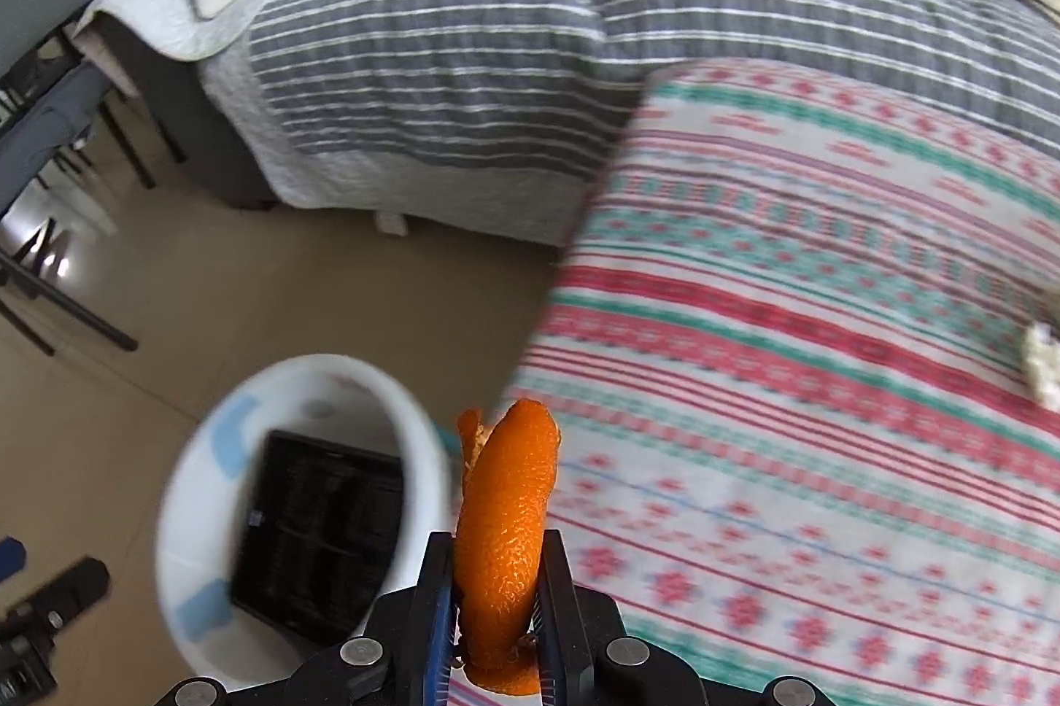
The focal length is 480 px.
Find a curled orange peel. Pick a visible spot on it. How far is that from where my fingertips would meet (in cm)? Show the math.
Where the fingertips would meet: at (501, 527), depth ≈ 12.9 cm
Curled orange peel: at (507, 537), depth ≈ 9.7 cm
Ahead = object depth - fingertip depth = 9.7 - 12.9 = -3.2 cm
Right of the fingertips ≈ 0.1 cm
Down from the fingertips ≈ -0.7 cm
Straight-line distance = √(ahead² + right² + down²) = √((-3.2)² + 0.1² + (-0.7)²) = 3.3 cm
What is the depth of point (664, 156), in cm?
22.7
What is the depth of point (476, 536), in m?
0.10
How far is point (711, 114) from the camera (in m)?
0.23
